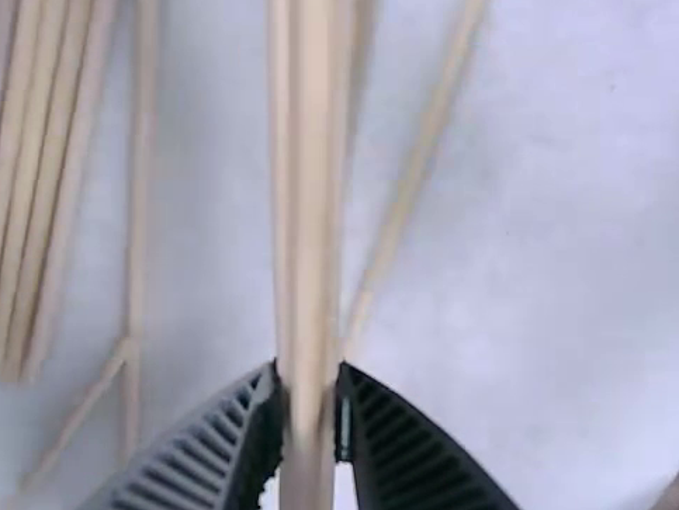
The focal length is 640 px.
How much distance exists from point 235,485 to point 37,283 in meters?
0.126

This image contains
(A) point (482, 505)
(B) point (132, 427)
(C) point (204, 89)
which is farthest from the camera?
(B) point (132, 427)

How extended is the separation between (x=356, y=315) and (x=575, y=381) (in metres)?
0.085

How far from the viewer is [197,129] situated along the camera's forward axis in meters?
0.178

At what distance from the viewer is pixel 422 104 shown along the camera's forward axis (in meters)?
0.178

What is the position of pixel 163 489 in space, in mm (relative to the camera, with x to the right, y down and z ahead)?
(-26, 35, 95)

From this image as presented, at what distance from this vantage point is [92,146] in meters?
0.178

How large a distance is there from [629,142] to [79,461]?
214mm

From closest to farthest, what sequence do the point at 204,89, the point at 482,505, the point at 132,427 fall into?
the point at 482,505 → the point at 204,89 → the point at 132,427

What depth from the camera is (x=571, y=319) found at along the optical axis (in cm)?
21.8

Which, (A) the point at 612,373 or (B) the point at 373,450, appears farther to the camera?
(A) the point at 612,373

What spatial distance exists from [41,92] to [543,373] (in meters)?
0.184

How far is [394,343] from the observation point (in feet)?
0.710

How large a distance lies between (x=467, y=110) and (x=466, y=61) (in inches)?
0.53

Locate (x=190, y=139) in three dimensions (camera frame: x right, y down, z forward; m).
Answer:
(-0.042, -0.032, 0.179)

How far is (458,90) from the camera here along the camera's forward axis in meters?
0.177

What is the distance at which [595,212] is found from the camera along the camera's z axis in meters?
0.200

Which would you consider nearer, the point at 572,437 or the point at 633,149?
the point at 633,149

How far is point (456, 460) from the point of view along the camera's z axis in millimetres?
104

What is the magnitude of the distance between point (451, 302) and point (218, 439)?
11.9 centimetres

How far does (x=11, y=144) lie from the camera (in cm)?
18.1

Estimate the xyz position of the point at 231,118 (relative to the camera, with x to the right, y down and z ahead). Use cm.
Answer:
(-3.0, -3.8, 17.8)
